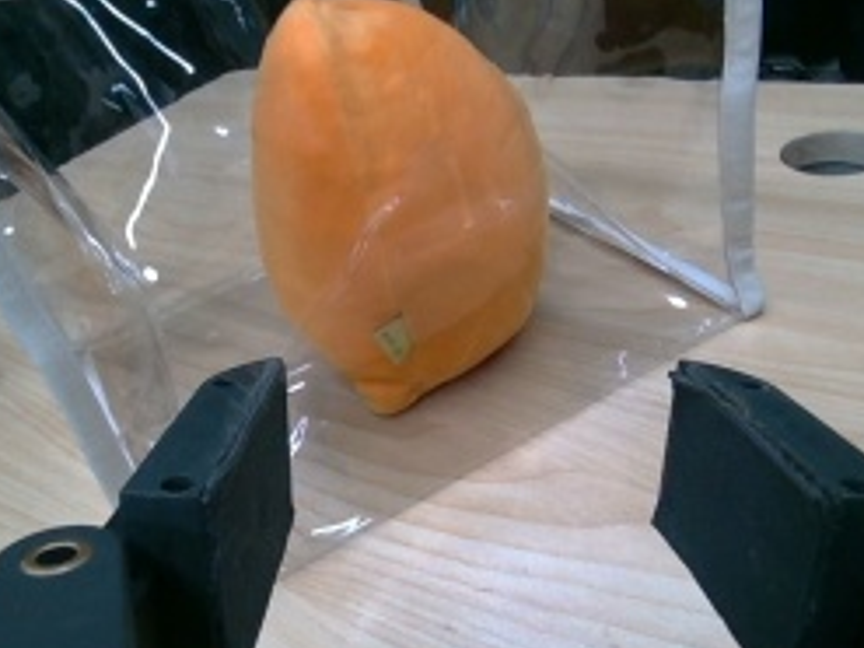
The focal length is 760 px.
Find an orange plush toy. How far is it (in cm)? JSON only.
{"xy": [400, 201], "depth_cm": 24.0}
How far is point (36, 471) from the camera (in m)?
0.33
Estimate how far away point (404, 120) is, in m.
0.24
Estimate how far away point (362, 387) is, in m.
0.29
